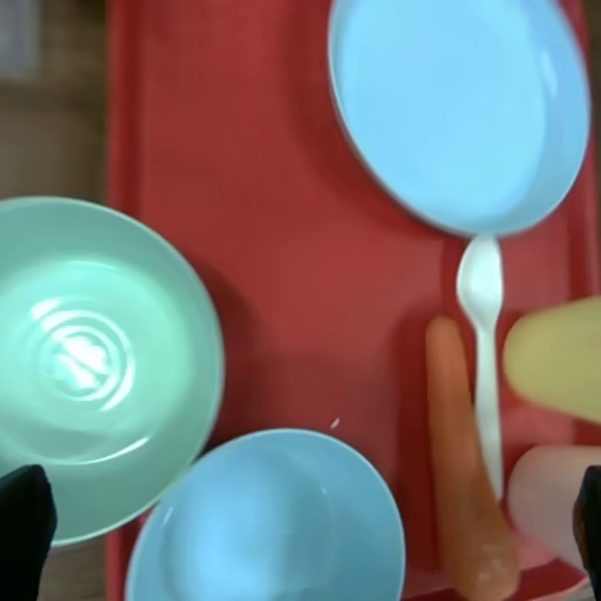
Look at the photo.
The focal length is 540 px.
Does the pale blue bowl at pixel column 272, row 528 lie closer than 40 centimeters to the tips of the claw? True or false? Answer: True
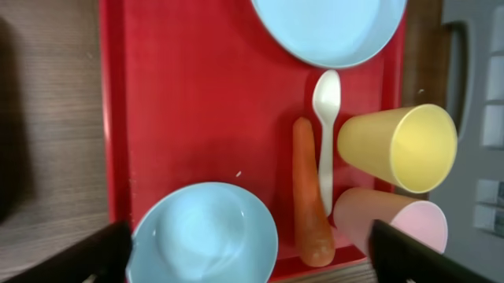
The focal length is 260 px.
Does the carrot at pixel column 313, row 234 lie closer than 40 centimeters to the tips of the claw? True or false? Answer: True
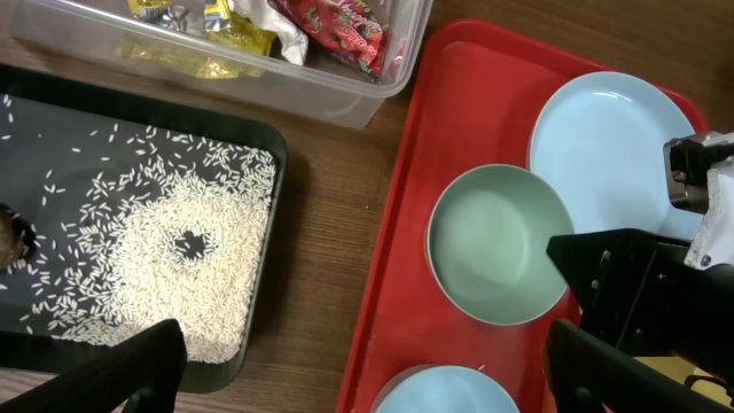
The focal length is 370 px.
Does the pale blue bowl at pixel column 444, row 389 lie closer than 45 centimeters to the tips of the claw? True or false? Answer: True
